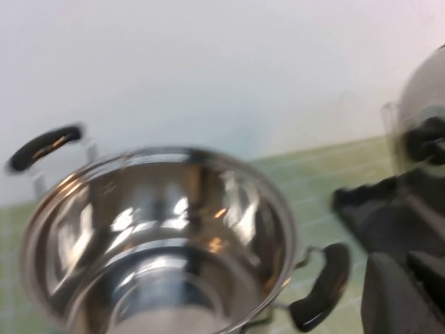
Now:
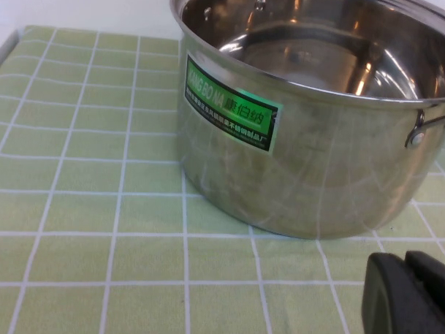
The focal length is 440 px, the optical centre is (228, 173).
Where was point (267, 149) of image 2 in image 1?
out of view
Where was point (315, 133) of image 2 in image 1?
out of view
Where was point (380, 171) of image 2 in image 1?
out of view
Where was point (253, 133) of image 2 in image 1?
out of view
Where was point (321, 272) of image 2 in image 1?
out of view
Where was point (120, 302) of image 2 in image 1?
out of view
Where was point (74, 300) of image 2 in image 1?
out of view
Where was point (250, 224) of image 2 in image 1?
out of view
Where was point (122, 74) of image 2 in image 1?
out of view
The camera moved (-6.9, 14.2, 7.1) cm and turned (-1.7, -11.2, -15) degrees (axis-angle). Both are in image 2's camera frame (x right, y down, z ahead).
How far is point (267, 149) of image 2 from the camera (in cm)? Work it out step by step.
In image 1: out of view, so can't triangulate
Depth by eye ≈ 28.8 cm
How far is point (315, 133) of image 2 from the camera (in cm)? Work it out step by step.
In image 1: out of view, so can't triangulate
Depth by eye ≈ 26.9 cm
